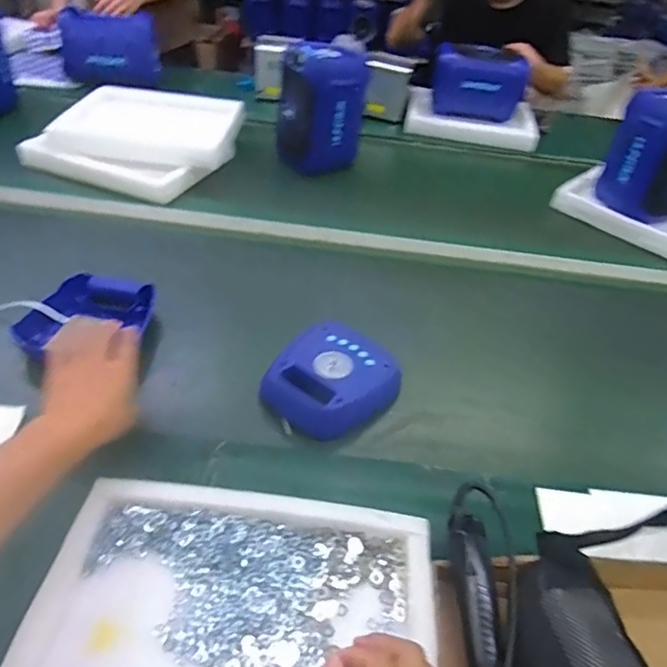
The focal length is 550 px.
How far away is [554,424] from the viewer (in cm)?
76.9

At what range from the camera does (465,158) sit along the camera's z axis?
1.49 m

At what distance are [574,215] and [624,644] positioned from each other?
94.6 centimetres

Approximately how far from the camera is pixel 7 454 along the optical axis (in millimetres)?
475

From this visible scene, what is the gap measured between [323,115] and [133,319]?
2.017 feet

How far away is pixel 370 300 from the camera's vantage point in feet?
3.03

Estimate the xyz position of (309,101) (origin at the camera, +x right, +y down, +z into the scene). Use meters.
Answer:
(-0.049, -0.483, 1.144)

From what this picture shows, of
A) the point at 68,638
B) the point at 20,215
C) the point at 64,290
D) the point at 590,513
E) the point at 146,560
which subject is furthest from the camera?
the point at 20,215

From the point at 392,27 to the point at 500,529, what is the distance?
1.51 meters

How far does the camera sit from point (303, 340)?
76.8 cm

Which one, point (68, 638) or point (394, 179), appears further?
point (394, 179)

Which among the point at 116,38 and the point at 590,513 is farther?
the point at 116,38

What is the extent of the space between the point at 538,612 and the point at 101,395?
490mm

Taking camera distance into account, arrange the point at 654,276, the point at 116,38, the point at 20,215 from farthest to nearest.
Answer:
1. the point at 116,38
2. the point at 654,276
3. the point at 20,215

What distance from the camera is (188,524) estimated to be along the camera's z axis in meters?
0.56

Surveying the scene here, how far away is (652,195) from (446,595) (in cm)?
99.1

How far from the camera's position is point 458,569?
546 millimetres

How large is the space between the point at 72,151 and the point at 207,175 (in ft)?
0.90

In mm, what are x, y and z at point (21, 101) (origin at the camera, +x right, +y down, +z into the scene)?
(-812, -605, 1426)

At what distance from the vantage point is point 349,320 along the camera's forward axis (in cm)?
89.6

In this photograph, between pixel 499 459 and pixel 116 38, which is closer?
pixel 499 459

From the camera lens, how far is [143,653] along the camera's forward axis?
47.9 cm

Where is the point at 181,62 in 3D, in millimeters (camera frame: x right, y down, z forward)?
(-522, -929, 1880)
